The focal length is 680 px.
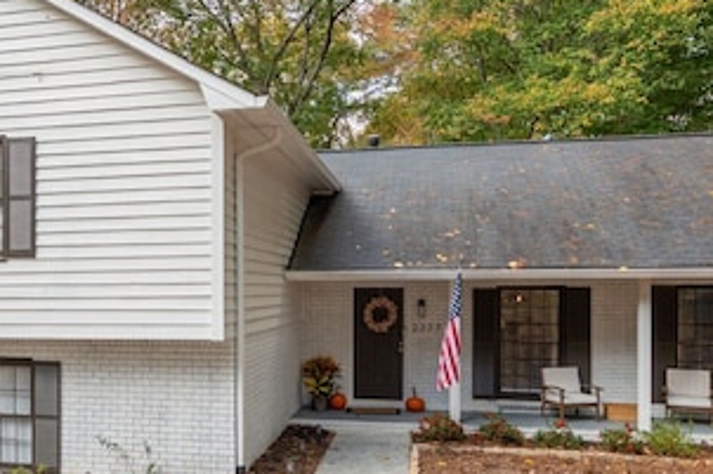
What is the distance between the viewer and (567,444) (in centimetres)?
903

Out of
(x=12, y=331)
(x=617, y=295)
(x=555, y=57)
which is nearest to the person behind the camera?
(x=12, y=331)

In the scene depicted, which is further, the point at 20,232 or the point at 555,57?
the point at 555,57

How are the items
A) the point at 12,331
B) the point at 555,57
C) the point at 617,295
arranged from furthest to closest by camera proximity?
1. the point at 555,57
2. the point at 617,295
3. the point at 12,331

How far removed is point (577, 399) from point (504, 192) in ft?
11.7

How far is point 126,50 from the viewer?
6865mm

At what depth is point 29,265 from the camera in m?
6.88

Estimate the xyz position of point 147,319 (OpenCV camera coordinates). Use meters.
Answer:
(-2.18, 0.85, 6.77)

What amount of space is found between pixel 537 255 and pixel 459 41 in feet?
36.4

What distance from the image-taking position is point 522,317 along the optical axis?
436 inches

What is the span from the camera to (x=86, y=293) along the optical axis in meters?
6.81

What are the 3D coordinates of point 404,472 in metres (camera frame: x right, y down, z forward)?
(0.51, 2.72, 7.95)

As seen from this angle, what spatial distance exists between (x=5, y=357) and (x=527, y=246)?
708cm

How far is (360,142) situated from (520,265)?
1522cm

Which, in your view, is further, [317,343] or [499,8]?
[499,8]

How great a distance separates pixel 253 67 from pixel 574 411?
13.0 metres

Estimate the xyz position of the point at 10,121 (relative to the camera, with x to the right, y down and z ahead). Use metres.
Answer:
(-3.77, -1.26, 6.93)

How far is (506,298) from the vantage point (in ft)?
36.3

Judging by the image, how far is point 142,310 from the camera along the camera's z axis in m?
6.78

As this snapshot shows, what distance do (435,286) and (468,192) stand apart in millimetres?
1925

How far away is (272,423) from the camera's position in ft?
29.7

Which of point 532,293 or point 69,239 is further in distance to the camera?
point 532,293

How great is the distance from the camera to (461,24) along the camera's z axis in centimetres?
1884
